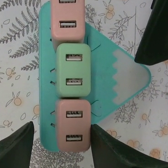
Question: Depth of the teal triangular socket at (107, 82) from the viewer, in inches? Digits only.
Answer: 7.1

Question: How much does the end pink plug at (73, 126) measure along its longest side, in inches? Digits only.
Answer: 1.6

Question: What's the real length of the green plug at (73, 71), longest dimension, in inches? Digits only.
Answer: 1.5

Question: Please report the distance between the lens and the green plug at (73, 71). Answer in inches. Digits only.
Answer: 5.2

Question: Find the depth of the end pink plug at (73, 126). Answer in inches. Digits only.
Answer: 5.2

